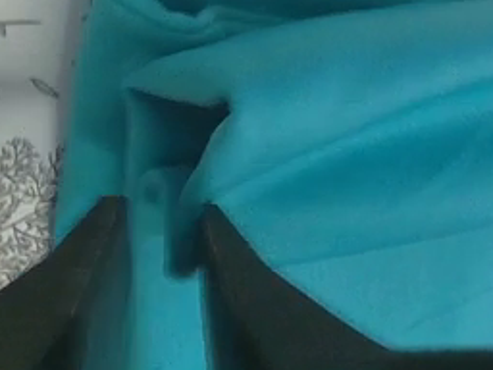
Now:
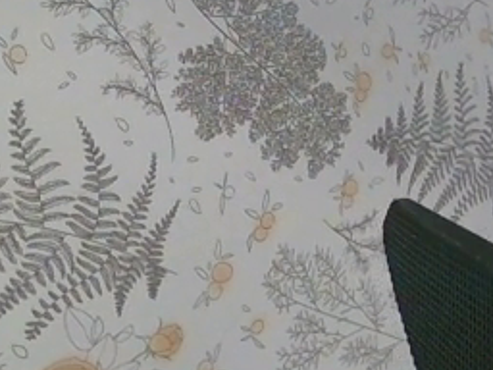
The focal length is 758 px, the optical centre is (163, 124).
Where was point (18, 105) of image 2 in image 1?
out of view
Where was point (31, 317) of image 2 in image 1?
out of view
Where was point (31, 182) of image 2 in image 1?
out of view
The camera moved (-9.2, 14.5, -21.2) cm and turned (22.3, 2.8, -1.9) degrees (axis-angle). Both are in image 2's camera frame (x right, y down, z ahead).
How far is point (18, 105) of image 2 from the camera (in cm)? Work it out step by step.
Match in image 1: out of view, so can't triangulate
Depth ≈ 31.2 cm
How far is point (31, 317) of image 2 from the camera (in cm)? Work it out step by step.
Match in image 1: out of view, so can't triangulate
Depth ≈ 33.0 cm
